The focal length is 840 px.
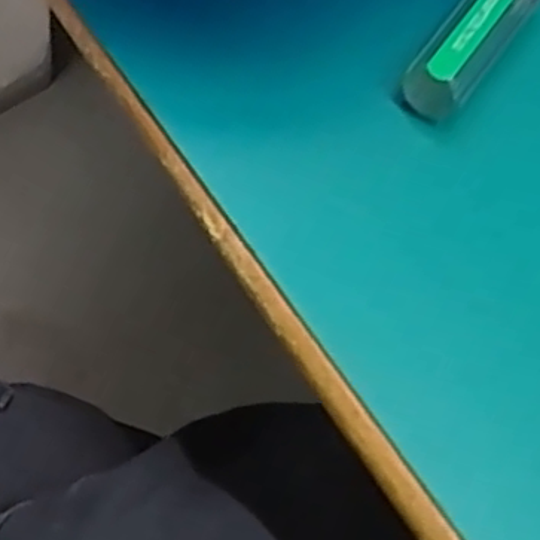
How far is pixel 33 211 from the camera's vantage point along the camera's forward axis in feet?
3.895

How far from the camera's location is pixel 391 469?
0.165m

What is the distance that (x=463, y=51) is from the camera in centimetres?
19.2

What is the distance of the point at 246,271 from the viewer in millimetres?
183

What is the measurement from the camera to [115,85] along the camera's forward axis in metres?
0.203

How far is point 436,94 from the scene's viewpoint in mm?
194

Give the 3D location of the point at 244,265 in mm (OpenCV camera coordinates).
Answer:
(-6, -1, 182)

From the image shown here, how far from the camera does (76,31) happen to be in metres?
0.211

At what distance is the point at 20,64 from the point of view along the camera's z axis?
1119 millimetres

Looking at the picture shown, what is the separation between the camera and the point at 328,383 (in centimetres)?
17.2

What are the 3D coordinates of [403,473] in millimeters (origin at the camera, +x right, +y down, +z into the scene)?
(25, 39, 163)
